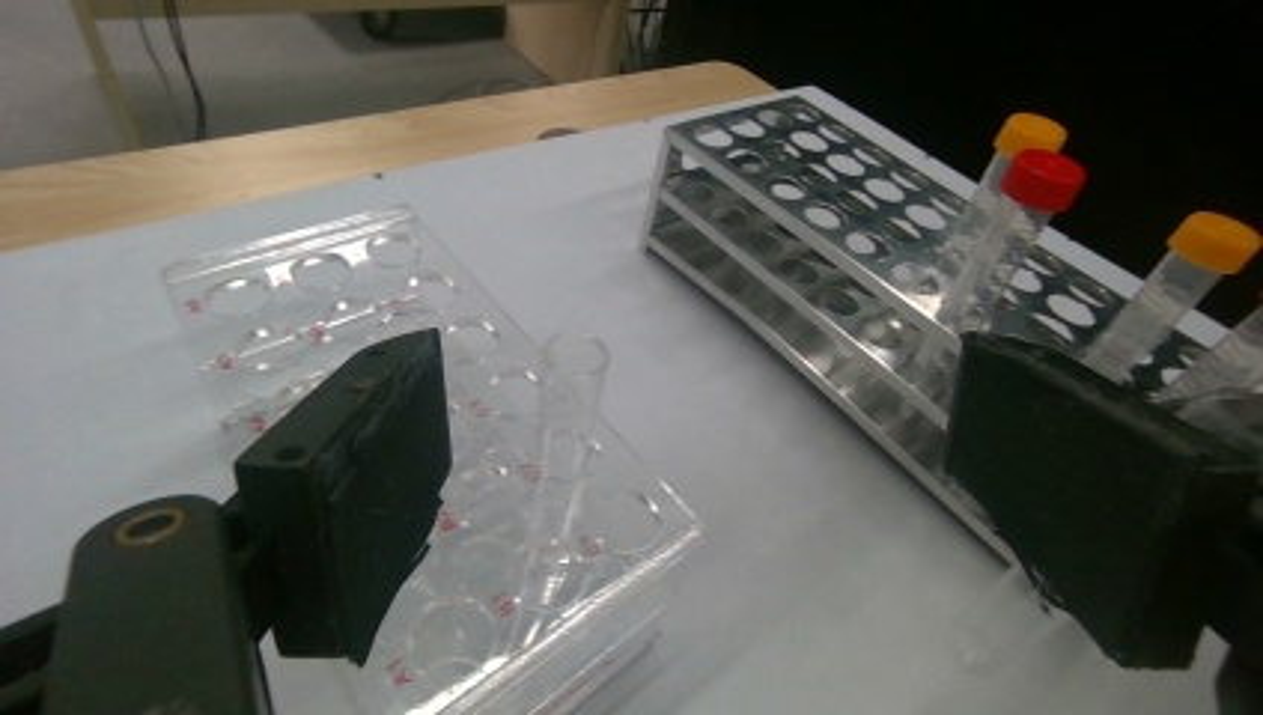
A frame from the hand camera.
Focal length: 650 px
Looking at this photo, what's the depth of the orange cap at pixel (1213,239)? 20.6 cm or so.
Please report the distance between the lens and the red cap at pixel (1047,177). Somewhere near 19.5 cm.
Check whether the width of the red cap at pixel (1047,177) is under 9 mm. No
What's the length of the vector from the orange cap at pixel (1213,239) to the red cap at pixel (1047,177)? About 6.4 cm apart.
